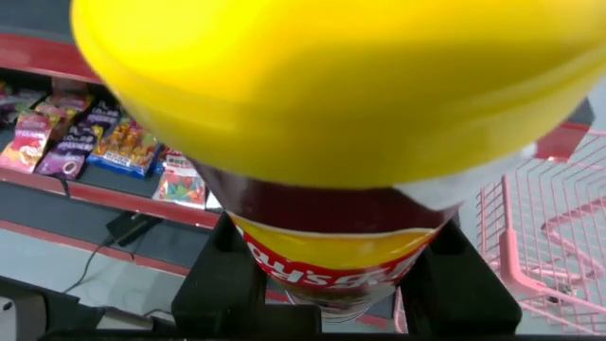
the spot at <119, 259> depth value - 109.6 centimetres
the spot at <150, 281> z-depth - 108.5 centimetres
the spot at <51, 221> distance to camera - 109.7 centimetres
